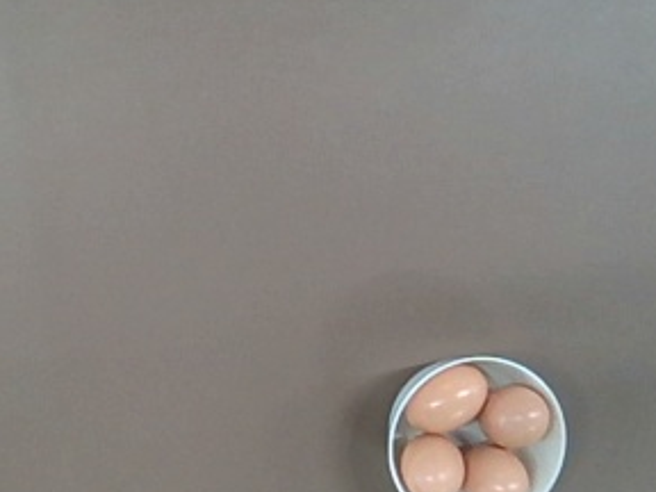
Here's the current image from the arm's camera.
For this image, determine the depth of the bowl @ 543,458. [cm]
58.5cm
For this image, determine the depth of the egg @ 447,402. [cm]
57.5cm
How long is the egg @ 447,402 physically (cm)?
5.4cm
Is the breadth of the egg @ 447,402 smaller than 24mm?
nope
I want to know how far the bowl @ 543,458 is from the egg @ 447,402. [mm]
79mm
